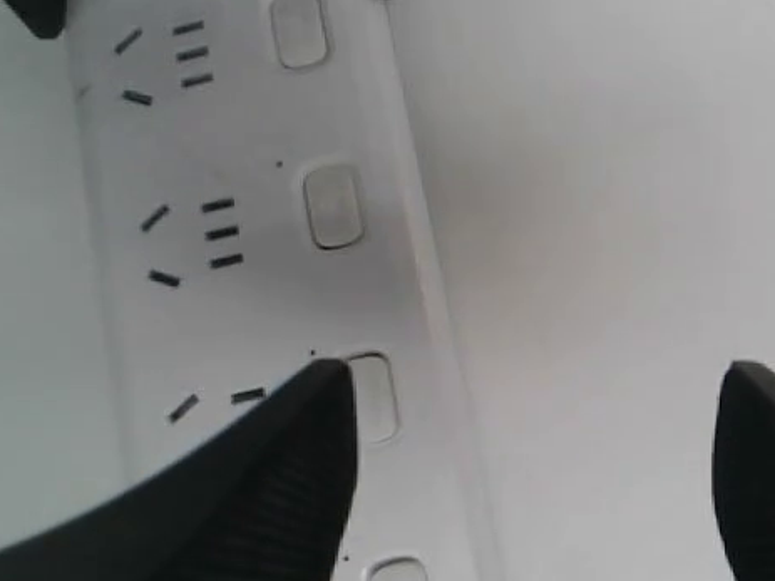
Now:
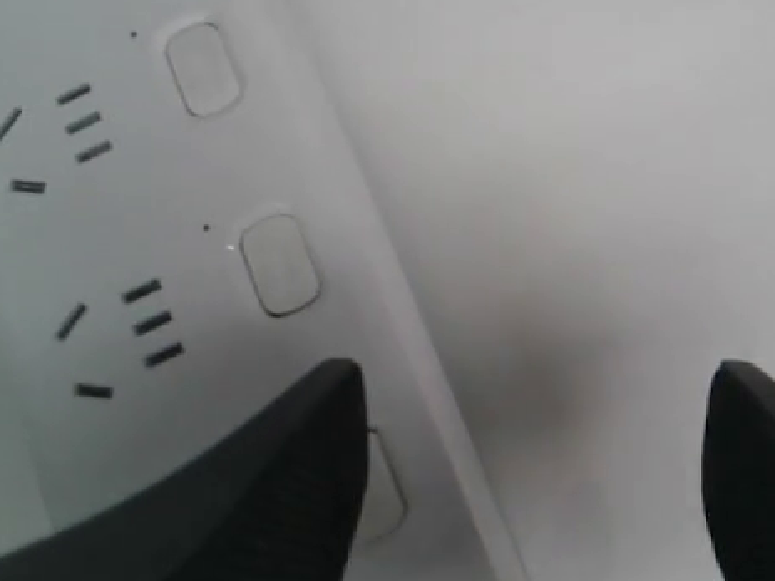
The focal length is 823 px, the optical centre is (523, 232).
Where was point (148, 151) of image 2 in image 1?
hidden
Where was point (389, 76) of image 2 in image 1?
[524, 386]
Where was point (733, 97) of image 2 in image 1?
out of view
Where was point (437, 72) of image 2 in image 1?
[570, 394]
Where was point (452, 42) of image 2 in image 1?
[589, 368]
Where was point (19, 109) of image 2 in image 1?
[196, 395]
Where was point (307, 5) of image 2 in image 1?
[461, 299]
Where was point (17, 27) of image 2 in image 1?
[206, 315]
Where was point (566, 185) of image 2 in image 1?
[669, 537]
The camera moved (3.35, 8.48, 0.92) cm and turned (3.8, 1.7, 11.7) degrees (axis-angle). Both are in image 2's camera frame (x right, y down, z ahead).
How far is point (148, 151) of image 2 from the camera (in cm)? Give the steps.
In image 1: hidden, so can't triangulate
Estimated depth ~ 15.9 cm
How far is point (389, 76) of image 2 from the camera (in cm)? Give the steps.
In image 1: (524, 386)
Lens distortion: small
With the camera's turn undone = (524, 386) rotated by (-3.8, -1.7, -11.7) degrees = (537, 442)
Disparity in y = 442 - 76 = 366 px
Pixels from centre = 442 - 232 = 210 px
Depth = (focal length * move down - pixels from centre * move ahead) / disparity = (823 * 8.48 - 210 * 0.92) / 366 = (6979.04 - 193.2) / 366 = 6785.84 / 366 = 18.5 cm
